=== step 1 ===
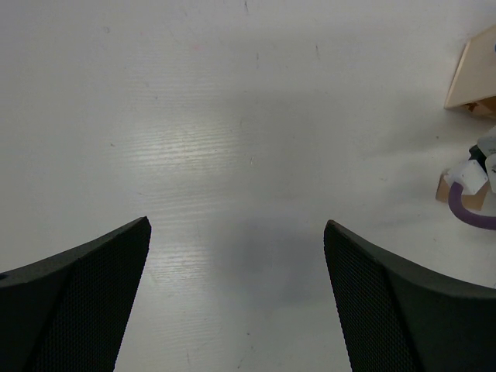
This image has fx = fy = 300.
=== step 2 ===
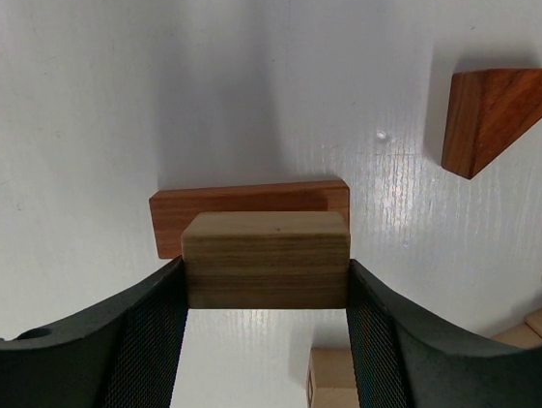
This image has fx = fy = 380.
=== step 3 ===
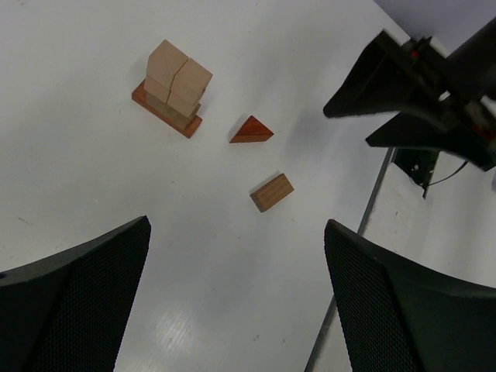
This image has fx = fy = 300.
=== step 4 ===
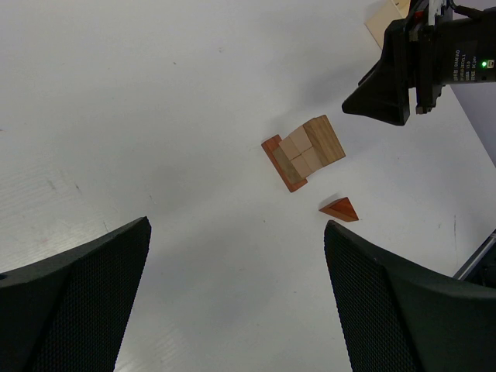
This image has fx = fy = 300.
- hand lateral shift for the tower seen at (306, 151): Right: 0.081 m
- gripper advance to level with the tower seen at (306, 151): 0.209 m
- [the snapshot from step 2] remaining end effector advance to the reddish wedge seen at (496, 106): 0.044 m
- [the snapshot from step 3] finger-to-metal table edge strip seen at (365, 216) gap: 0.413 m
